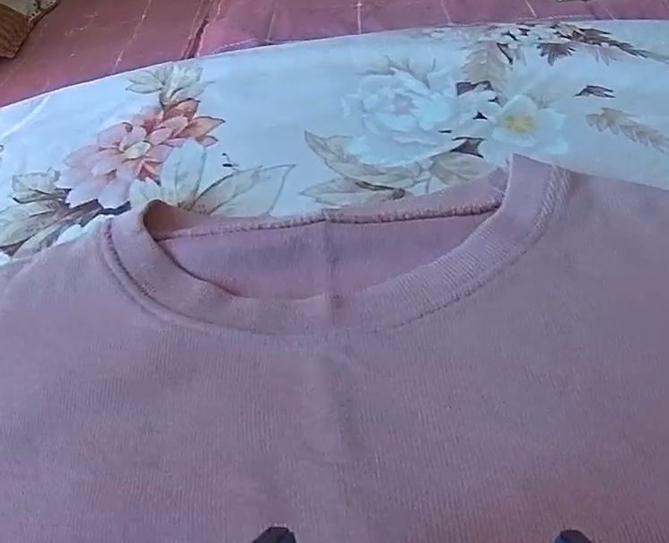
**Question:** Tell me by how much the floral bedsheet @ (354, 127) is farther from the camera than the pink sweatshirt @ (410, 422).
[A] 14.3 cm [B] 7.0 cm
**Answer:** A

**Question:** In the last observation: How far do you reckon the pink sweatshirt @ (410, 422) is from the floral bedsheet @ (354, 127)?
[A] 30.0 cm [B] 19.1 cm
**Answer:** B

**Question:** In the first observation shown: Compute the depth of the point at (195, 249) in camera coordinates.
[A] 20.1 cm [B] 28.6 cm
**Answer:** B

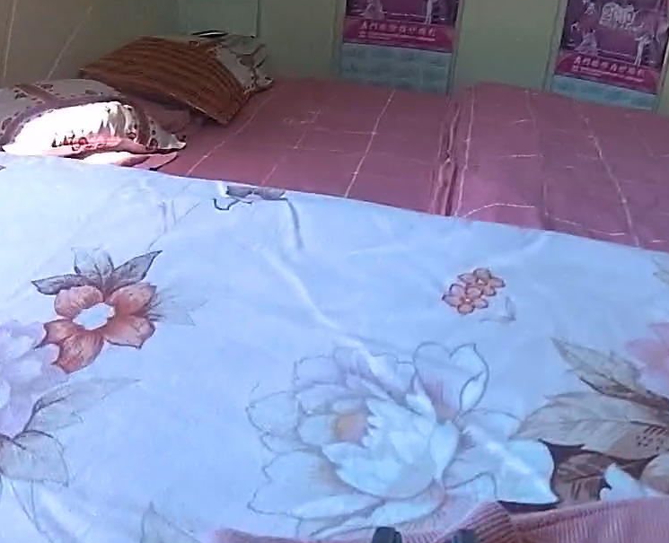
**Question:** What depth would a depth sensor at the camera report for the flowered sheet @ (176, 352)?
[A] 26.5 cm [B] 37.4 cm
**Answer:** A

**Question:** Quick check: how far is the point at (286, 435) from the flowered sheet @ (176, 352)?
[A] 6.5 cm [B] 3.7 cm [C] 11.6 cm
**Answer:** A

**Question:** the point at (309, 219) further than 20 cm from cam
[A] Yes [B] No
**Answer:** A

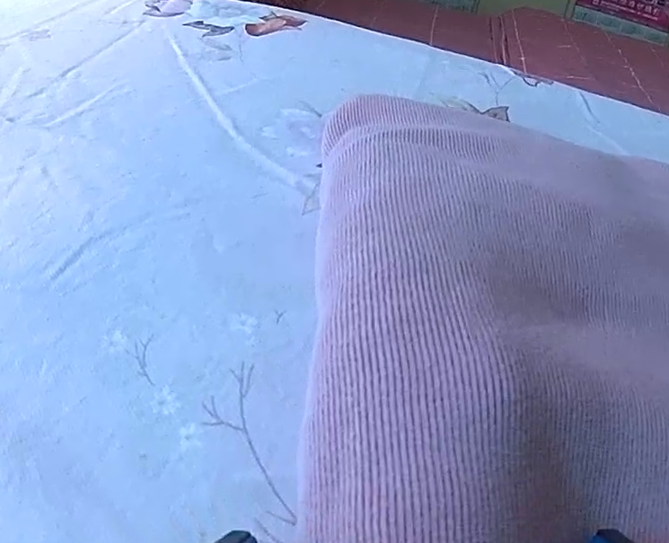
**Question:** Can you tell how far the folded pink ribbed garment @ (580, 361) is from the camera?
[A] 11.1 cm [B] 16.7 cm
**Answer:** B

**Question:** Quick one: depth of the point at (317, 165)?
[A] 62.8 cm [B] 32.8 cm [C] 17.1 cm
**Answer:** B

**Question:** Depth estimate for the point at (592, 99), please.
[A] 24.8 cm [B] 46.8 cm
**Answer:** B

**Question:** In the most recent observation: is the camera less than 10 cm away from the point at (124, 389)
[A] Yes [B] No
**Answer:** B

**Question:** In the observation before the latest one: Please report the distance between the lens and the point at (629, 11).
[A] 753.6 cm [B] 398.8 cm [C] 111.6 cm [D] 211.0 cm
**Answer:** D

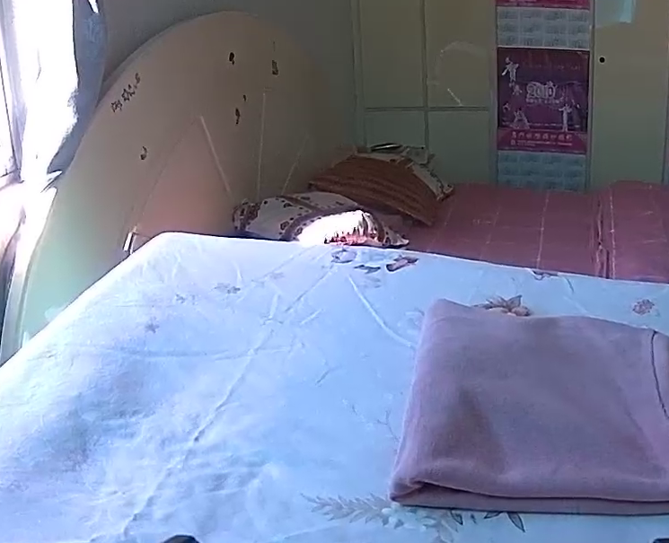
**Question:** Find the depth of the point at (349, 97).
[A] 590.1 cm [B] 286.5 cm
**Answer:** B

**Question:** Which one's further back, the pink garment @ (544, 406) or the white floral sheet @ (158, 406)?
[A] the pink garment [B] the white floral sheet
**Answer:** B

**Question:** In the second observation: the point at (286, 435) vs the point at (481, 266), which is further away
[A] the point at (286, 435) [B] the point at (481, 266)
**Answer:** B

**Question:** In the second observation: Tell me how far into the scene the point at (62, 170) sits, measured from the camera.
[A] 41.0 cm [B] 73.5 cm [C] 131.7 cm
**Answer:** A

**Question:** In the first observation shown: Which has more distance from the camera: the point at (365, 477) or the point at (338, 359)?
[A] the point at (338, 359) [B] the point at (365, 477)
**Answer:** A

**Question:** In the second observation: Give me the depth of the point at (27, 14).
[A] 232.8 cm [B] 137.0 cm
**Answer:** B

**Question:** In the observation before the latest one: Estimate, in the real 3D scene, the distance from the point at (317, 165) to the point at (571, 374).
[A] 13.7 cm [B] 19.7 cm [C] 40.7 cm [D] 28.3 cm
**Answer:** B

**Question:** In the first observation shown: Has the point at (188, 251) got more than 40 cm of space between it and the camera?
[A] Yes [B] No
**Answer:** B

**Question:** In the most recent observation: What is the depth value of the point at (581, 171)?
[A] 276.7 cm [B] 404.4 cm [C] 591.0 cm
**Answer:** A

